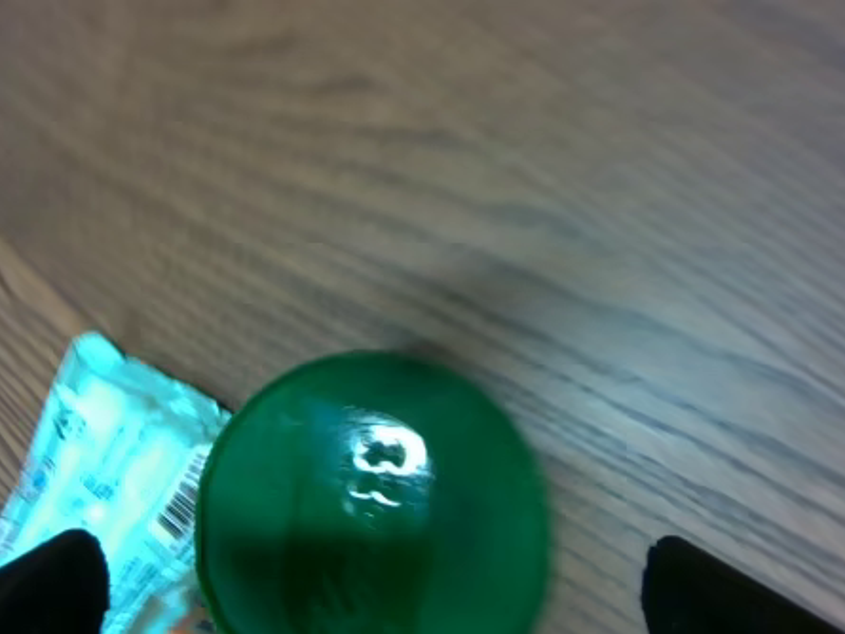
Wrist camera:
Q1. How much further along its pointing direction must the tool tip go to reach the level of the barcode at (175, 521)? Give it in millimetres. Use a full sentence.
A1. The fingertips would come level with the barcode at (175, 521) after a forward move of 67 mm.

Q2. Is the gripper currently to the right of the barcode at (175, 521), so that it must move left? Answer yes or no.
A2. Yes.

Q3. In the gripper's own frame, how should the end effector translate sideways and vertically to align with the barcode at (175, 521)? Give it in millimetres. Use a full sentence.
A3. Aligning the claw with the barcode at (175, 521) in the gripper's own frame takes 59 mm to the left and 50 mm down.

